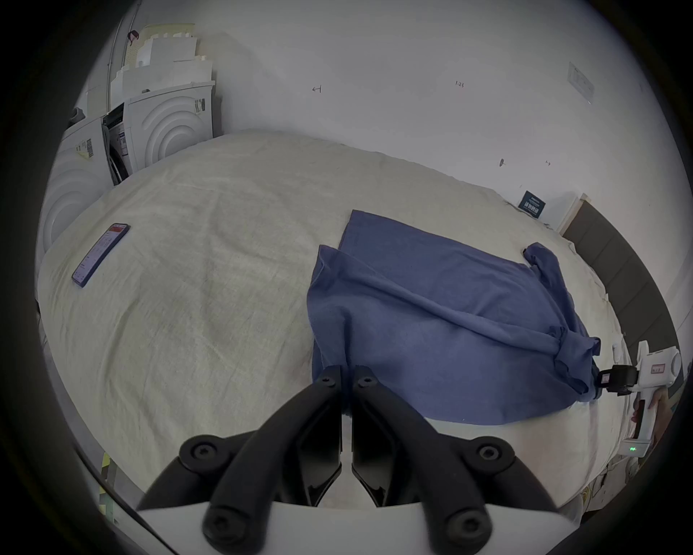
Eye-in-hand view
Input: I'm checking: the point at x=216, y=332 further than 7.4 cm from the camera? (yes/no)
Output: Yes.
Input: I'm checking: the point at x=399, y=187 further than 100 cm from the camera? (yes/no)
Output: No.
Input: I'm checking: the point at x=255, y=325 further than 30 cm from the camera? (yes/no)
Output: No.
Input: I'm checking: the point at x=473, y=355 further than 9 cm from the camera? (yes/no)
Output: Yes.
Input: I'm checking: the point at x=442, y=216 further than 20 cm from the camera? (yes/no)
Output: Yes.
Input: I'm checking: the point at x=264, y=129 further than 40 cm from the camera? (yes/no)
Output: Yes.
